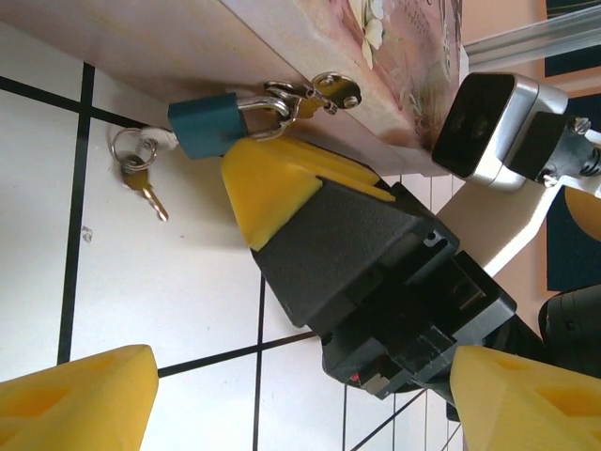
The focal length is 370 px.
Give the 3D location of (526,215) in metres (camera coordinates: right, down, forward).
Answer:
(0.088, -0.005, 0.142)

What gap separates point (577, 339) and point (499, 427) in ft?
0.355

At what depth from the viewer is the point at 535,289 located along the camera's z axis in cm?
59.1

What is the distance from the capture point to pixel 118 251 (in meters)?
0.141

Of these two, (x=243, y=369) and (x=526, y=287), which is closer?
(x=243, y=369)

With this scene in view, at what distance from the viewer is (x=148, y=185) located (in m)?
0.150

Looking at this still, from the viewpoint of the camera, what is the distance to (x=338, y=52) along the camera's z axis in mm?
106

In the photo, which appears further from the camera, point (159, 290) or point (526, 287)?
point (526, 287)

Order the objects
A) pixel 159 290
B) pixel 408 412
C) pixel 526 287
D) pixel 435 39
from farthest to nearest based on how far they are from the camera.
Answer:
1. pixel 526 287
2. pixel 408 412
3. pixel 435 39
4. pixel 159 290

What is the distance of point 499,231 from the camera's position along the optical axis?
14.9cm

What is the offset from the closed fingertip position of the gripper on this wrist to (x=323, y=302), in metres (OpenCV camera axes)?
(0.007, -0.008, 0.035)

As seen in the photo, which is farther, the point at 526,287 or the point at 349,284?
the point at 526,287

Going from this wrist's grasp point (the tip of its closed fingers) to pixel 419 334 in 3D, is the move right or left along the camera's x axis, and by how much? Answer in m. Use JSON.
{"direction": "right", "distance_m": 0.039}

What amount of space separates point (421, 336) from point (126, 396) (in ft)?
0.293

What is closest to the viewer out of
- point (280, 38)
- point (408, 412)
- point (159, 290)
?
point (280, 38)

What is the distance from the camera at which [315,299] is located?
12.8cm

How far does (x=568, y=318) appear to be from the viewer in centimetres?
15.8

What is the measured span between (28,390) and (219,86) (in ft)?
0.348

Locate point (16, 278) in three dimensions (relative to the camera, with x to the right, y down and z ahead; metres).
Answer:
(-0.088, 0.016, 0.115)

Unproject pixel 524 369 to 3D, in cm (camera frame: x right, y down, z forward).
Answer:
(4.7, 2.9, 7.6)

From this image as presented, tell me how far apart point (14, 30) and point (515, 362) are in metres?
0.166

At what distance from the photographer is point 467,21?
0.585 meters

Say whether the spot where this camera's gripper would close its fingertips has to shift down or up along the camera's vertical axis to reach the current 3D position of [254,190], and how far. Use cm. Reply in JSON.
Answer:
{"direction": "up", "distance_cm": 4.7}

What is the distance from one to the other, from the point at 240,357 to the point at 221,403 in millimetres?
23

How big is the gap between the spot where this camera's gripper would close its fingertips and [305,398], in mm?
164

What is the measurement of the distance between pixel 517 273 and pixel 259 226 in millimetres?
615

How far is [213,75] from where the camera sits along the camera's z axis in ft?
0.413
